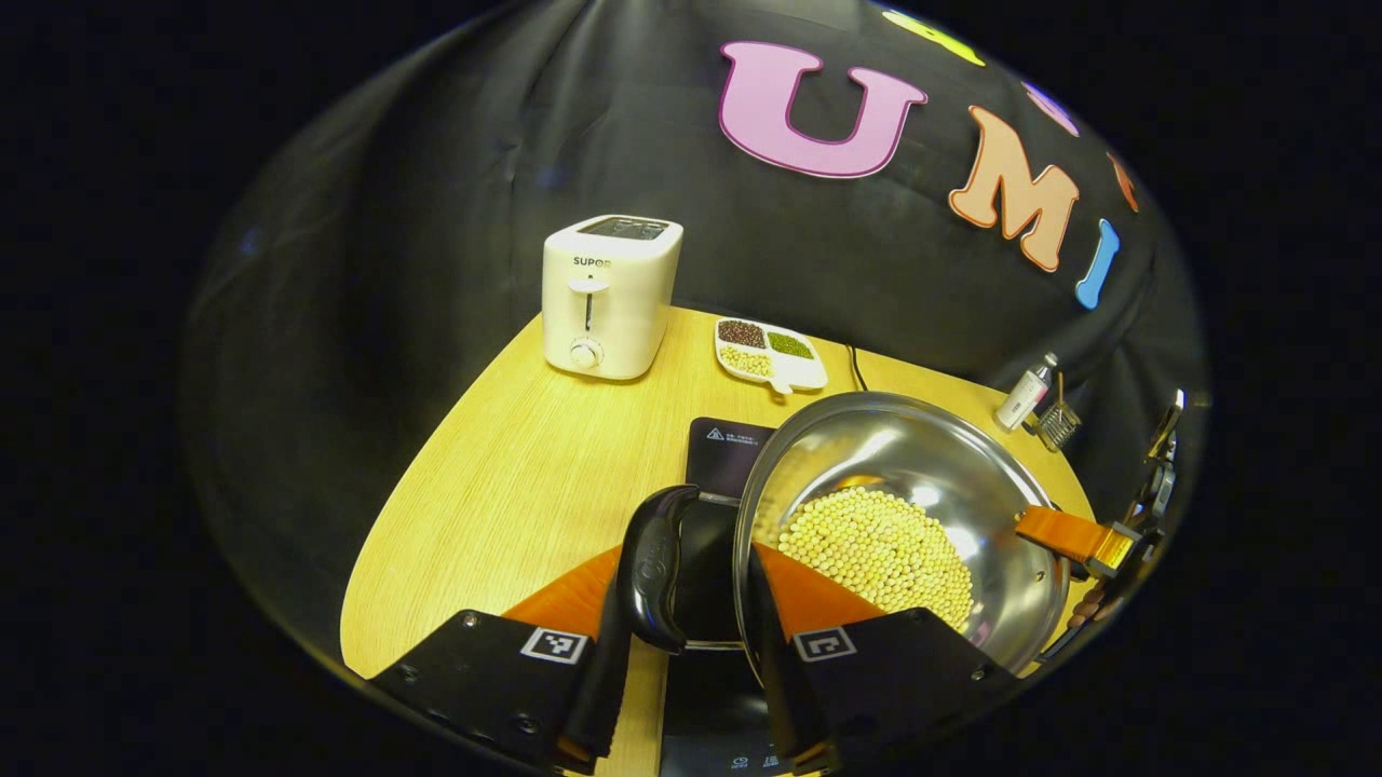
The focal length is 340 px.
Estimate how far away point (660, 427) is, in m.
0.313
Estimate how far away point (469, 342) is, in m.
0.491
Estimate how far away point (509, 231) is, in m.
0.432
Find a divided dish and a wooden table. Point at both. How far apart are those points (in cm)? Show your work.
Divided dish: at (772, 355), depth ≈ 45.7 cm
Wooden table: at (518, 487), depth ≈ 22.3 cm
Gap in the image plane ≈ 27.4 cm
Depth gap = 45.7 − 22.3 = 23.4 cm
Distance = √(gap in the image plane² + depth gap²) = √(27.4² + 23.4²) = 36.0 cm
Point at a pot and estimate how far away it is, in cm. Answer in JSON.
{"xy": [918, 475], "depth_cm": 21.4}
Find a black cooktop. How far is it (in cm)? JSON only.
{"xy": [727, 454], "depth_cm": 24.3}
